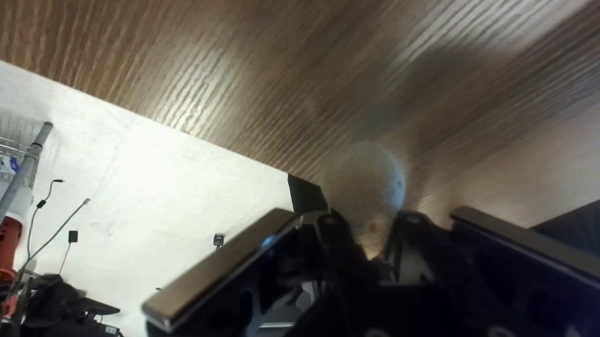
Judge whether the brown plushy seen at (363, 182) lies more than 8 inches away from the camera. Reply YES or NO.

NO

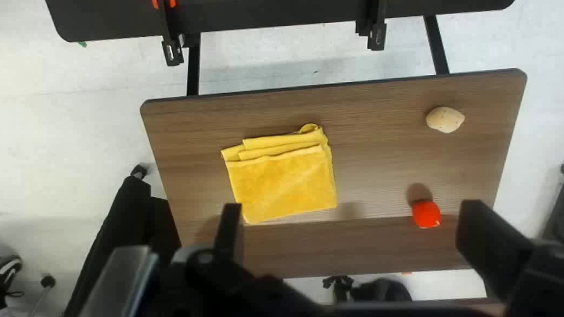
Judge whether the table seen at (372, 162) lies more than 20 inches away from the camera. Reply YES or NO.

YES

